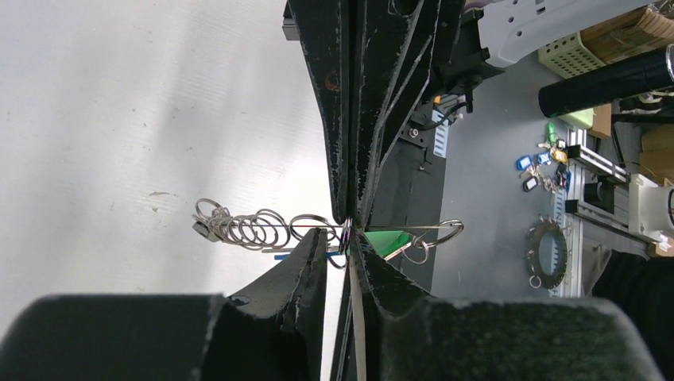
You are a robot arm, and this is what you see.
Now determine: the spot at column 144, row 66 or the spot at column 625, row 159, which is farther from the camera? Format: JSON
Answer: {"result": "spot at column 625, row 159"}
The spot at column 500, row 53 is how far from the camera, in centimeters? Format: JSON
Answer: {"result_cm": 40.7}
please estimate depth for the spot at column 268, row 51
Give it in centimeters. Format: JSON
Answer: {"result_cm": 41.9}
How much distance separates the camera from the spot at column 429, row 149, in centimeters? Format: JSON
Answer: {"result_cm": 54.2}
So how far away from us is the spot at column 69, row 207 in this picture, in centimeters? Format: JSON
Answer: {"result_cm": 30.9}
